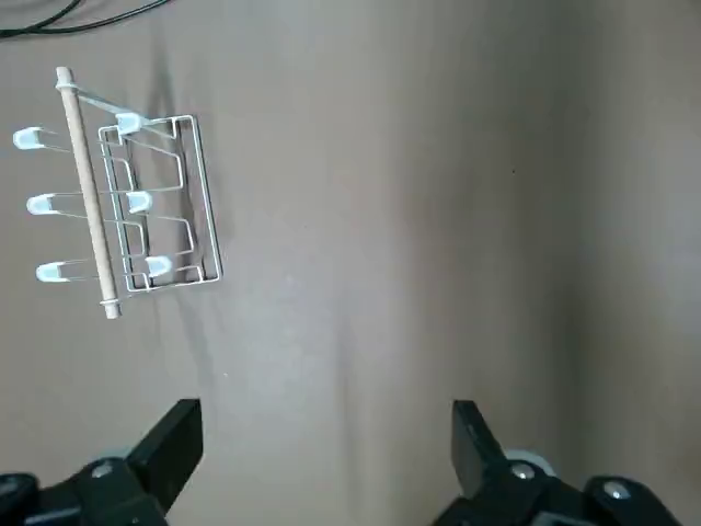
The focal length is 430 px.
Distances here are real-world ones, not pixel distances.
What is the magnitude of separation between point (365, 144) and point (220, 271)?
0.888ft

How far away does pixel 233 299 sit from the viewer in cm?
61.1

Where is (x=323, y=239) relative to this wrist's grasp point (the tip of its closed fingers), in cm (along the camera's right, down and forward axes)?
(-3.2, -9.2, 44.4)

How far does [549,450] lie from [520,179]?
0.405 meters

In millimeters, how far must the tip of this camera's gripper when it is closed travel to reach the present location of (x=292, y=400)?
499

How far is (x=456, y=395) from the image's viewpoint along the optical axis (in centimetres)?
62.4

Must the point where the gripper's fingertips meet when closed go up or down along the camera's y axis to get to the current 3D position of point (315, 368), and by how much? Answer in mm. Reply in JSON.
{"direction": "down", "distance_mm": 95}

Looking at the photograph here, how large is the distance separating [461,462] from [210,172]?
551 mm

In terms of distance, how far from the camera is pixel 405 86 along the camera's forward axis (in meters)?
0.577

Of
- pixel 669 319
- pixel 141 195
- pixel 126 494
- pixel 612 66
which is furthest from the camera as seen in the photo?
pixel 669 319

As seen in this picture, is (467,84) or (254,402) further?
(254,402)

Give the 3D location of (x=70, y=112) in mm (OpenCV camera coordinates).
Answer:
(-269, -150, 402)

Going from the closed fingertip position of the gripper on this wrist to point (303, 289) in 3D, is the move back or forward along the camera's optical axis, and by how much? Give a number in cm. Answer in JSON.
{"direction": "forward", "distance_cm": 45.3}

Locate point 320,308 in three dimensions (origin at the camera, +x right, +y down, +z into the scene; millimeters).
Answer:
(-46, 57, 612)

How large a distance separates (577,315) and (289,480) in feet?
1.615

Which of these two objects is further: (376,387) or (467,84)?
(376,387)

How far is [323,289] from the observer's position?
1.996ft

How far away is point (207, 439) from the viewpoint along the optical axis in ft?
2.080

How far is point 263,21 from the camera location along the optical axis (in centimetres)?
56.8

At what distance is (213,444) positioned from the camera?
63.5 centimetres

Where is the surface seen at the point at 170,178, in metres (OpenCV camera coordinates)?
(-0.254, -0.127, 0.590)

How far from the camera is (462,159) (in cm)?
58.7

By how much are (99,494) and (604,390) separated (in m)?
0.695

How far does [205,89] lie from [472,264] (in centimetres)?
44.3

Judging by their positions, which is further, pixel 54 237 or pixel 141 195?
pixel 54 237

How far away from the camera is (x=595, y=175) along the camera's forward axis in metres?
0.588

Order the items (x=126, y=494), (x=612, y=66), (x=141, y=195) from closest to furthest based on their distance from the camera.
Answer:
(x=126, y=494) < (x=141, y=195) < (x=612, y=66)
